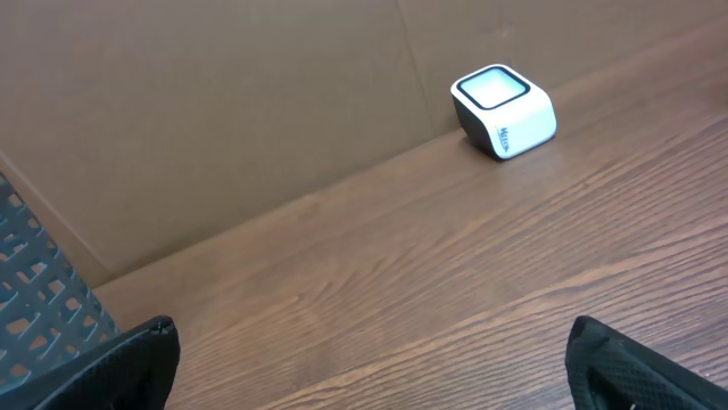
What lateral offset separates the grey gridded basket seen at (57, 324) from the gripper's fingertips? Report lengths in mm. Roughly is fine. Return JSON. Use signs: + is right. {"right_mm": -253}
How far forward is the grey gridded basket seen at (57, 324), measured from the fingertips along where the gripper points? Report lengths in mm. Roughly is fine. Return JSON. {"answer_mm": 156}
